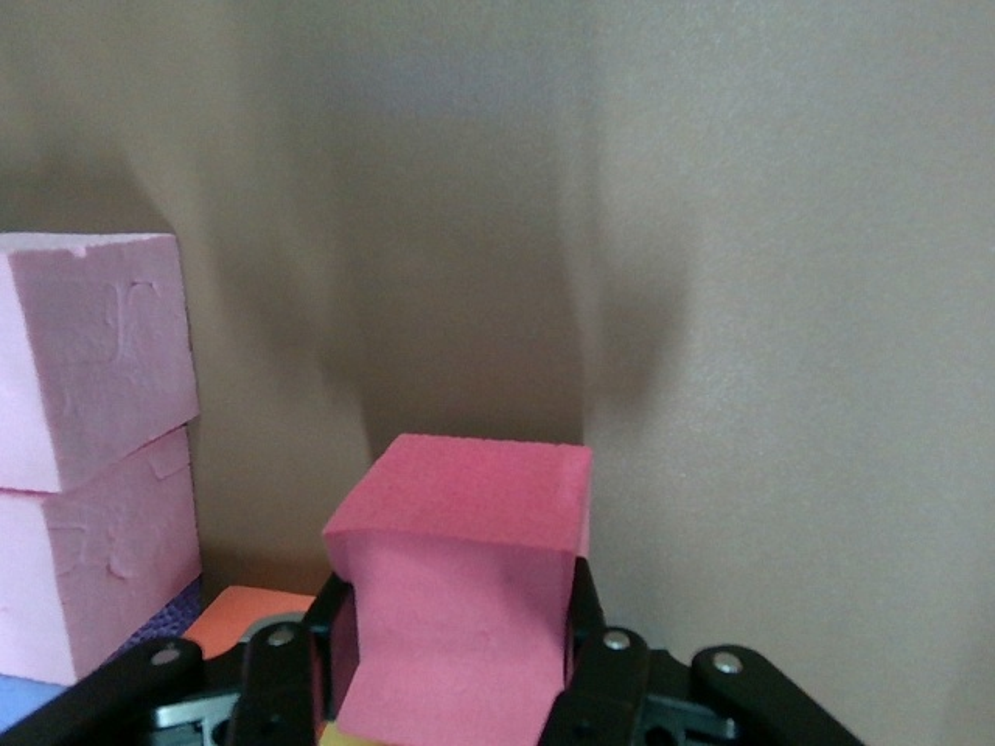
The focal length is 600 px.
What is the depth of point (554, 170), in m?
0.170
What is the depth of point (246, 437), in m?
0.211
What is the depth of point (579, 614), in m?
0.129
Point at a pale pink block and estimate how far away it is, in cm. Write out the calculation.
Pixel: (95, 341)
Edges: (98, 237), (98, 471)
Apparent size = 471 - 237 = 234 px
True size ≈ 6.6 cm
Depth = focal length × true size / apparent size = 600 × 6.6 / 234 = 16.9 cm
